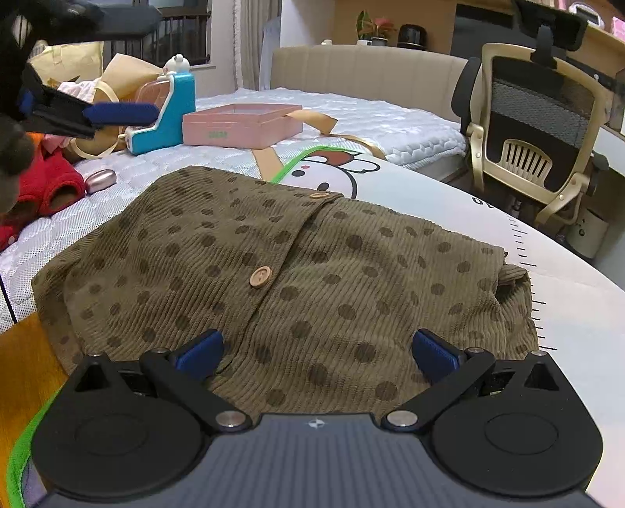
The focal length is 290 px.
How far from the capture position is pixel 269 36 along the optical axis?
83.70 inches

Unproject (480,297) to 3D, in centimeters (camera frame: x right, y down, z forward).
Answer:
(10.0, 1.9, 15.7)

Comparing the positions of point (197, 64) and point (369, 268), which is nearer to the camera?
point (369, 268)

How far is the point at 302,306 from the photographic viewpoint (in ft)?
0.485

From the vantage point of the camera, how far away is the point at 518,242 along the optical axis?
0.254 m

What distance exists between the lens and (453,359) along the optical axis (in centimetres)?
8.9

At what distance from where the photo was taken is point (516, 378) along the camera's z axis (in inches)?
2.48

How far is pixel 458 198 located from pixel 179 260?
0.303m

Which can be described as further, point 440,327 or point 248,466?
point 440,327

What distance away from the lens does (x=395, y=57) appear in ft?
4.033

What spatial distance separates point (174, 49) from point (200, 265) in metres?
2.965

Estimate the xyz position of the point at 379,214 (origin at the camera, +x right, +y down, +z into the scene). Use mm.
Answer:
(44, -37, 202)

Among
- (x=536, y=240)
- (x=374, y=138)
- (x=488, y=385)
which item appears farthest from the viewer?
(x=374, y=138)

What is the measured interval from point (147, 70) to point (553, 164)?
1.280m

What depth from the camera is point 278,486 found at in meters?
0.037

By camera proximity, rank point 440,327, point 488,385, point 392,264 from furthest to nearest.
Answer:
point 392,264 > point 440,327 > point 488,385

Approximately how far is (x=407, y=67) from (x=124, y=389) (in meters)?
1.659

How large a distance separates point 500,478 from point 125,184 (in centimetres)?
52.3

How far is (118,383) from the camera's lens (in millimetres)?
62

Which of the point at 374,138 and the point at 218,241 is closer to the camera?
the point at 218,241

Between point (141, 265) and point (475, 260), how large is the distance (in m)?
0.224

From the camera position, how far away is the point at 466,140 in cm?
93.8

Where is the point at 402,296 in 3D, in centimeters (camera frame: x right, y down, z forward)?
(4.7, 1.6, 15.6)
